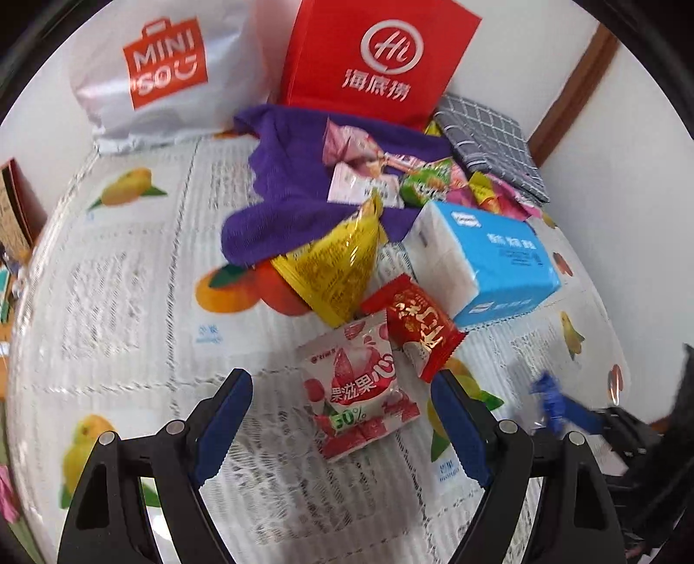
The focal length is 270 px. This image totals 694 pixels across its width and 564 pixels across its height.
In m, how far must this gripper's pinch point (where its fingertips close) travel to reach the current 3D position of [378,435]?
0.044

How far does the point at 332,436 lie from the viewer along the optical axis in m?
0.127

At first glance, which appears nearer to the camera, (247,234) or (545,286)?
(247,234)

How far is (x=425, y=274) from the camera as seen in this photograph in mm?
207

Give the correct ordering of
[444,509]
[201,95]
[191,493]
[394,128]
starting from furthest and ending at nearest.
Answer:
[394,128]
[201,95]
[444,509]
[191,493]

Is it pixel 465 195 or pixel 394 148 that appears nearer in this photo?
pixel 465 195

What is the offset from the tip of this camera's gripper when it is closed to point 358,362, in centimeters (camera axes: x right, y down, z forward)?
(0.9, -0.1, 1.3)

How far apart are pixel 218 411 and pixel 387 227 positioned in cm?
18.3

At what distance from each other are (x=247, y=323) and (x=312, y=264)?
2.20 inches

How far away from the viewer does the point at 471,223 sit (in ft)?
0.612

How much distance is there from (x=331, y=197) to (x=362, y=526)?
0.243 m

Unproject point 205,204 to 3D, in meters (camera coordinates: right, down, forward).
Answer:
(-0.117, -0.083, 0.197)

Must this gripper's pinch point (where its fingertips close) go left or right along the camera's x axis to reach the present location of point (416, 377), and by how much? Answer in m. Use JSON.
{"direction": "right", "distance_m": 0.051}

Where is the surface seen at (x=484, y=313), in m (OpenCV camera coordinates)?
(0.114, 0.010, 0.194)

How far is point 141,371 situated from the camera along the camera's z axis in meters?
0.121

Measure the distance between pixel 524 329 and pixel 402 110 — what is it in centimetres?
33.8

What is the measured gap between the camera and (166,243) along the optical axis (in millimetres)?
167

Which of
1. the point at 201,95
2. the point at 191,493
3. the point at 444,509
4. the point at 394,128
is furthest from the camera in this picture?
the point at 394,128

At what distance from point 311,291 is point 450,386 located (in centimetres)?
11.1

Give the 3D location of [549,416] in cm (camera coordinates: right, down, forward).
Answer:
(17.0, 9.5, 15.4)

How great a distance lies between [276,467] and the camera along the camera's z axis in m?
0.120

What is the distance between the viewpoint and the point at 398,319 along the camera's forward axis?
0.171 meters

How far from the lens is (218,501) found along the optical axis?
10.0 centimetres

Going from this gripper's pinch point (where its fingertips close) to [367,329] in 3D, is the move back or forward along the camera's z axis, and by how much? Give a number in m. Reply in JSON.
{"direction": "forward", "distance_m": 0.026}

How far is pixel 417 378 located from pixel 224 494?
14.2cm

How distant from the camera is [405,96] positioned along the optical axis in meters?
0.291
